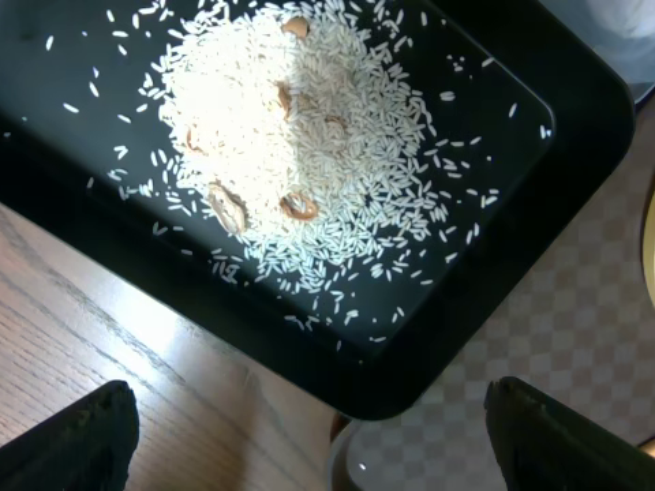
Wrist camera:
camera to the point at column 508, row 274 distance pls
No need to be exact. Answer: It's roughly 22 centimeters from the lens.
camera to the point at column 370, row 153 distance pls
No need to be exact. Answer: It's roughly 22 centimeters from the lens.
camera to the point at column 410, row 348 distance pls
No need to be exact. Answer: It's roughly 24 centimeters from the lens.
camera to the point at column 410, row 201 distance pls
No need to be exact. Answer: It's roughly 23 centimeters from the lens.
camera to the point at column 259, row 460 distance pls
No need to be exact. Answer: It's roughly 26 centimeters from the lens.
